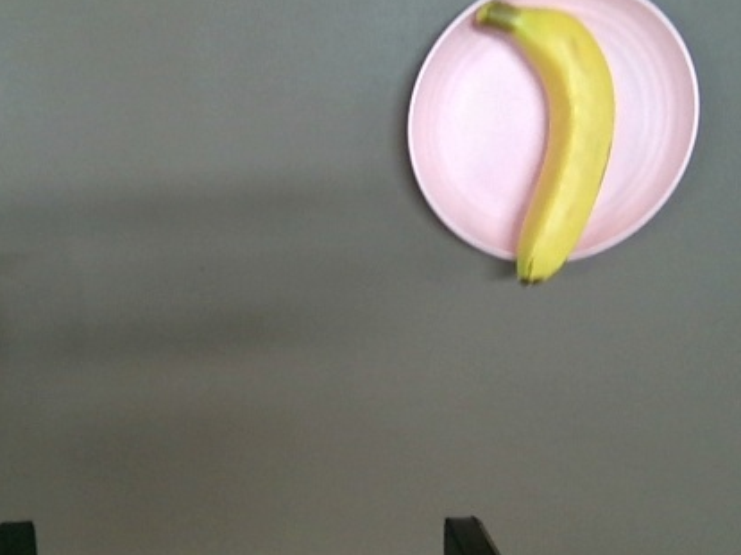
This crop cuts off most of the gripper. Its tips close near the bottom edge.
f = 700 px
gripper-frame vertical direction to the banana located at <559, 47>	up
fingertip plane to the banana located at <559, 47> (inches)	12.1
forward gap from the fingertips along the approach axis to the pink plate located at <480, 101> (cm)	35.0
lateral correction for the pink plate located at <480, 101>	right
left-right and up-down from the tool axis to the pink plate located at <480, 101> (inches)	right 6.0, up 5.8
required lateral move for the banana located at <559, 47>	right
